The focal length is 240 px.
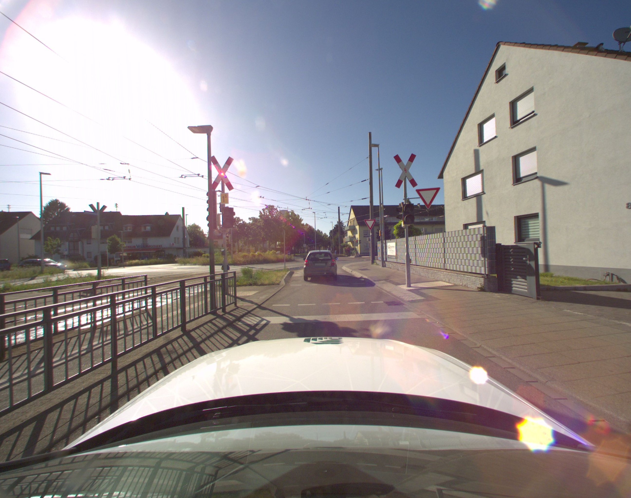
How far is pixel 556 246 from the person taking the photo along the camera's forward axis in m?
9.87

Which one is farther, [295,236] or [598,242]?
[295,236]

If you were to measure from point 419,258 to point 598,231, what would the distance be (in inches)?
239

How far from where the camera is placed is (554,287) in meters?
7.07

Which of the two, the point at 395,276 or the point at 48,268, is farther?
the point at 48,268

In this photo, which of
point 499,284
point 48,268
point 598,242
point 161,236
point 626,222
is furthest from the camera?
point 161,236

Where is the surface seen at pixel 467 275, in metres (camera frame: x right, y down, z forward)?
(4.90, 0.92, 7.86)

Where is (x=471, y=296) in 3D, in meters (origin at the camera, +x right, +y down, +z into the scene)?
(4.23, 1.34, 6.59)

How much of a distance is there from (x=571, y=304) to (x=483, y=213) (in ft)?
32.2

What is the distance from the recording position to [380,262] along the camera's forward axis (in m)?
17.3

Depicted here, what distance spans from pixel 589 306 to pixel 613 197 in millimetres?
6150

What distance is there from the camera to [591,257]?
8742 millimetres

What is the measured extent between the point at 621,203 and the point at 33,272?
114 feet

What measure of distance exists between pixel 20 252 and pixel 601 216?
8533 centimetres

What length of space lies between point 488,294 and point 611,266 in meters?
5.66

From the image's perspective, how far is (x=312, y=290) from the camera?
29.1 feet

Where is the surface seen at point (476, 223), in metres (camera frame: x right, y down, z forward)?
(9.49, -1.46, 14.30)

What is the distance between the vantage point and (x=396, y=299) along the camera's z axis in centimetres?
714

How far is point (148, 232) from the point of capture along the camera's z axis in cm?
5064

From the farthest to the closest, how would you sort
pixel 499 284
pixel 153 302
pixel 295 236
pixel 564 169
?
pixel 295 236, pixel 564 169, pixel 499 284, pixel 153 302

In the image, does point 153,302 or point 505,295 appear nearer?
point 153,302

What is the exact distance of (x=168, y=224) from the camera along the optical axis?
52.9 m

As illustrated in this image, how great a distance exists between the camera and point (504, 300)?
5.92 m
